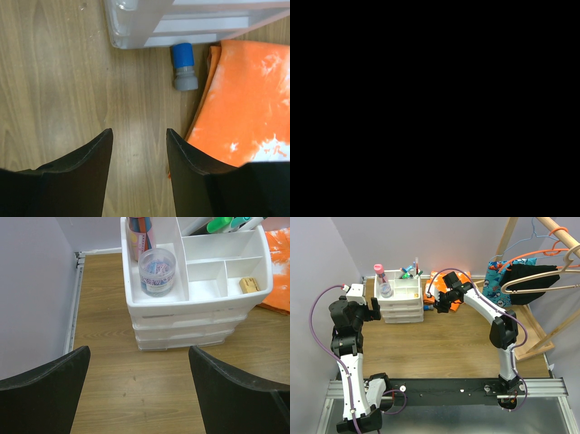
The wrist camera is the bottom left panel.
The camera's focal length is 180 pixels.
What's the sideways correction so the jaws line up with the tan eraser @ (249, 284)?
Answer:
18.0 cm right, approximately.
